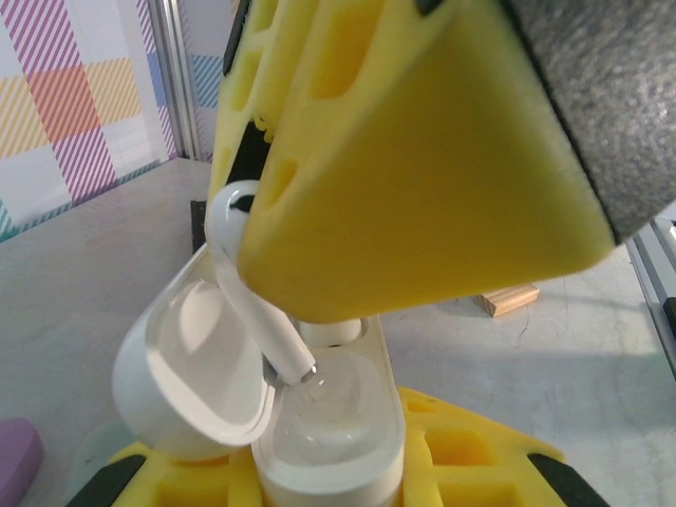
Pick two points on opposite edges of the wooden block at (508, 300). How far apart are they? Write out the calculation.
Real size ≈ 6.2 cm
Edges: (480, 307), (538, 293)
Size in pixels = sqrt((538 - 480)^2 + (307 - 293)^2) = 60 px
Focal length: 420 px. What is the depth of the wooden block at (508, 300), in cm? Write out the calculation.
Depth = focal length * real size / size in pixels = 420 * 6.2 / 60 = 43.4 cm
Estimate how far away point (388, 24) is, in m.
0.035
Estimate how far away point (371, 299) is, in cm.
4.8
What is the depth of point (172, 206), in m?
0.584
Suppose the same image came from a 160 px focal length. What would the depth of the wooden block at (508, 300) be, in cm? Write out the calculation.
Depth = focal length * real size / size in pixels = 160 * 6.2 / 60 = 16.5 cm
